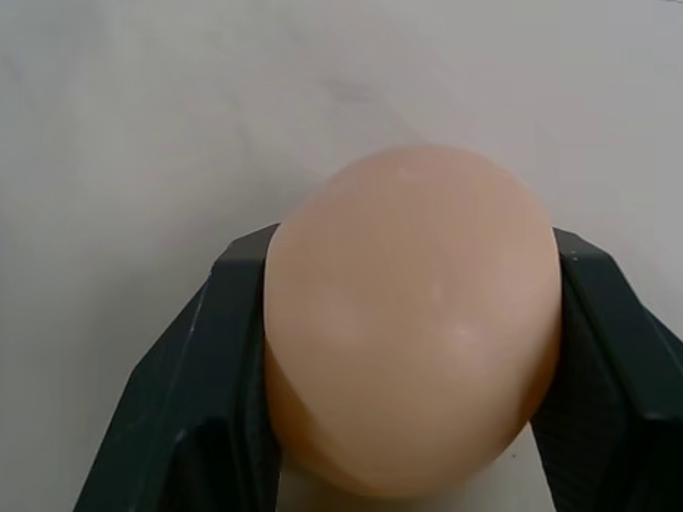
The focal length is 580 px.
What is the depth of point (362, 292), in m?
0.064
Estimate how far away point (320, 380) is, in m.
0.064
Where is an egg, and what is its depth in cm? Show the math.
Position in the image: (411, 286)
Endpoints: (264, 322), (558, 322)
Size in the image = 558 − 264 = 294 px
Physical size ≈ 3.5 cm
Depth = focal length × physical size ÷ size in the image = 580 × 3.5 ÷ 294 = 6.9 cm
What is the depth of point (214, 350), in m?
0.061
